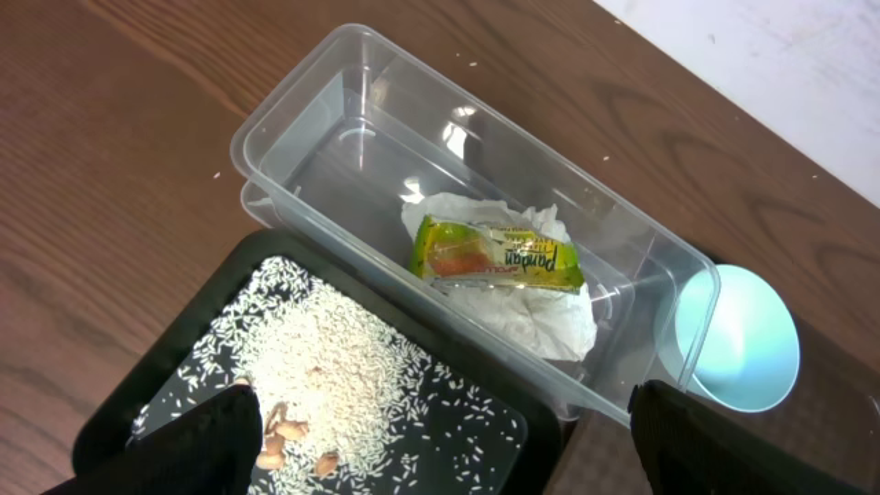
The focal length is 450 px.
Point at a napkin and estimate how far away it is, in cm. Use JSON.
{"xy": [542, 310], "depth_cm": 35.6}
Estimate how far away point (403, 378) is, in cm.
34.8
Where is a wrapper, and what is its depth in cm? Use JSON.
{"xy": [498, 257], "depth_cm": 34.8}
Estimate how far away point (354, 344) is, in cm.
34.7
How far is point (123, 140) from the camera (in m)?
0.352
